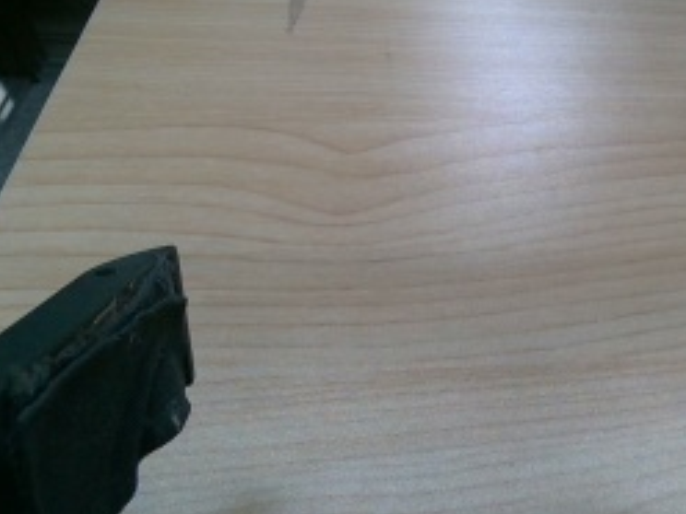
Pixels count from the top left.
(1) camera to the surface at [629, 142] distance pls
Options: 35.3 inches | 7.1 inches | 12.1 inches | 20.6 inches
Solution: 7.1 inches
(2) what is distance of the surface at [67, 346] to the camera
Options: 0.3 inches | 1.3 inches | 2.6 inches | 0.6 inches
Solution: 2.6 inches
(3) What's the depth to the surface at [150, 330]?
Options: 0.7 inches | 1.5 inches | 0.3 inches | 3.1 inches
Solution: 3.1 inches
(4) Is the surface at [264, 183] more distant from the camera than 9 inches?
Options: Yes | No
Solution: No
(5) Compare the depth of the surface at [289, 454] and the surface at [117, 449]. Which is farther?
Options: the surface at [289, 454] | the surface at [117, 449]
Solution: the surface at [289, 454]
(6) From this vantage point, how far off is the surface at [477, 189]?
Options: 6.6 inches | 13.8 inches
Solution: 6.6 inches
